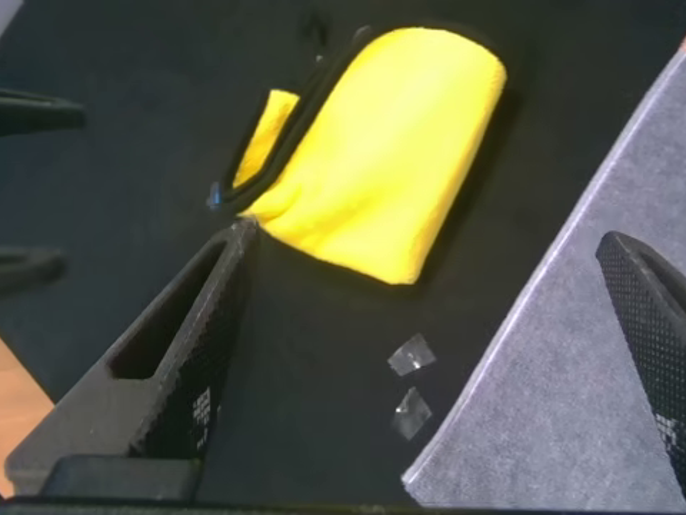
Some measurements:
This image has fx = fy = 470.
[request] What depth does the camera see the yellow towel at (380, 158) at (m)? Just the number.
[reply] 0.278
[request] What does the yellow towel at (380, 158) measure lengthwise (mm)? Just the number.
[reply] 157
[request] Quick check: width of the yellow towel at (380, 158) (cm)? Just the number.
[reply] 10.3
